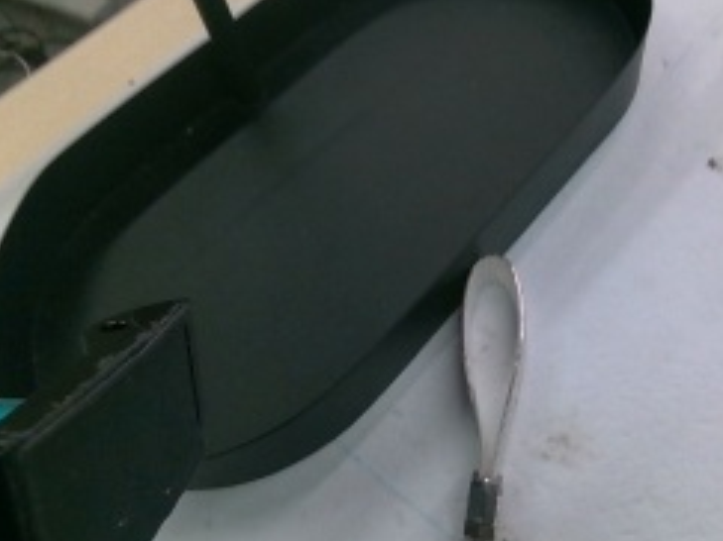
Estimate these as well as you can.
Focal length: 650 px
[INFO] farther item, the keychain seen at (486, 474) vs the black oval tray seen at (96, 257): black oval tray
[INFO] the spot at (599, 533)/the spot at (28, 147) farther from lens: spot at (28, 147)
[INFO] farther target (the spot at (548, 411), the spot at (248, 221)): spot at (248, 221)
[INFO] range to the spot at (126, 277) (centimeters): 26.1
[INFO] camera range to the spot at (489, 266) (centimeters): 21.3
[INFO] the spot at (599, 533) distance from the keychain seen at (486, 474) (centimeters): 3.7
